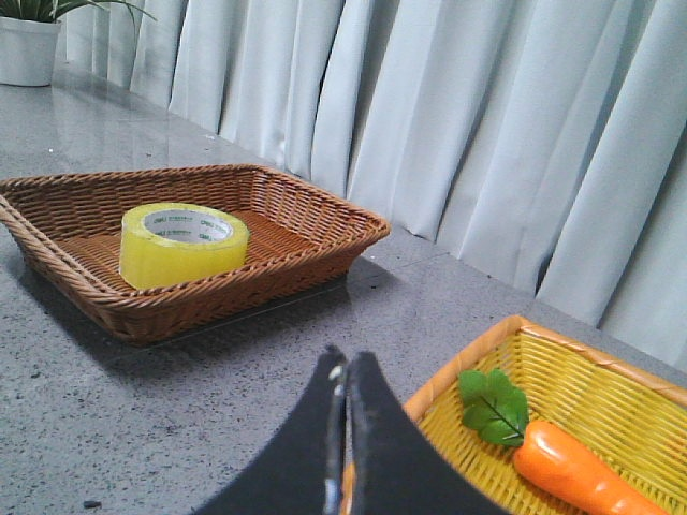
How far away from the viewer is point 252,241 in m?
0.600

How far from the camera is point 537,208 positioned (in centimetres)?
63.0

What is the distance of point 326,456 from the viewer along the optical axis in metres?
0.074

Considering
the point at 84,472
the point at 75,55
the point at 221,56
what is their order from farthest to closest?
the point at 75,55
the point at 221,56
the point at 84,472

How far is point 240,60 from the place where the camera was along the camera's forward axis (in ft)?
3.295

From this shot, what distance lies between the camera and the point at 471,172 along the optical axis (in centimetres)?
72.2

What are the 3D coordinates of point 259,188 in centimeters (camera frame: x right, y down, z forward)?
(-11.6, -7.6, 69.1)

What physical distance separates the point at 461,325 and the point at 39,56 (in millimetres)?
1005

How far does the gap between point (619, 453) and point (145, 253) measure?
40.1 centimetres

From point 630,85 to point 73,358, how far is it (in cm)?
57.3

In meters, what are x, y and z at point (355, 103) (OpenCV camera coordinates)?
(0.013, -0.219, 0.805)

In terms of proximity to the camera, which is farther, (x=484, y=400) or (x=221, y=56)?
(x=221, y=56)

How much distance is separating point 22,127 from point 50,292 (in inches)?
20.50

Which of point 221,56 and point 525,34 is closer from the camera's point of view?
point 525,34

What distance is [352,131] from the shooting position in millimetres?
828

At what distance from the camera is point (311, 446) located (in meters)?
0.076

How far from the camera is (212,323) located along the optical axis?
45.7 centimetres

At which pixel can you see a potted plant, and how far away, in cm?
(31, 42), 103.1 cm
